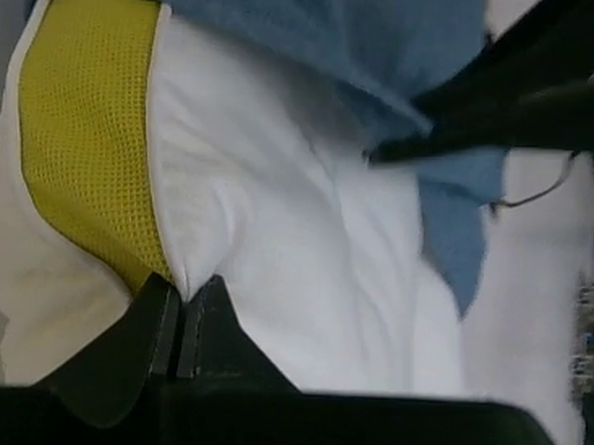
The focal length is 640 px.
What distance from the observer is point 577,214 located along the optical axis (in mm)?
1057

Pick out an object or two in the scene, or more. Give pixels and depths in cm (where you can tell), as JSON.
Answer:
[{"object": "pillow", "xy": [261, 225], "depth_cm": 17.4}, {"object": "yellow band", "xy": [89, 127]}]

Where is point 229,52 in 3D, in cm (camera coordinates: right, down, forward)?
(-1.9, -4.7, 17.6)

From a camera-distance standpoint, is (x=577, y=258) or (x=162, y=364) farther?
(x=577, y=258)

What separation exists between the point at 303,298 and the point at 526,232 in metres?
0.704

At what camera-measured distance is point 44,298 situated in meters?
0.147

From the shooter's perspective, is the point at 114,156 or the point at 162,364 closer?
the point at 162,364

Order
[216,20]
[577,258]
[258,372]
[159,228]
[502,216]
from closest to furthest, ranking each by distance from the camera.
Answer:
[258,372] → [159,228] → [216,20] → [502,216] → [577,258]

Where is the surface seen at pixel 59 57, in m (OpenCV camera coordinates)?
(-0.058, -0.041, 0.149)

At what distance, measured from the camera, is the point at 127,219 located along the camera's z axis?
5.18 inches

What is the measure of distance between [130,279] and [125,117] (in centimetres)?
3.6

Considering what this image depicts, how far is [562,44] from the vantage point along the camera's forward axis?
0.141 meters

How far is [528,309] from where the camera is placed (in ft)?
2.684

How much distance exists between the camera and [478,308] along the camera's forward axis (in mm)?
675

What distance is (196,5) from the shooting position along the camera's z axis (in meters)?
0.164

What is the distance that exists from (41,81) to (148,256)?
55mm

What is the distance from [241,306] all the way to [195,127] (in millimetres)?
47

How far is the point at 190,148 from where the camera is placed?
0.154 metres
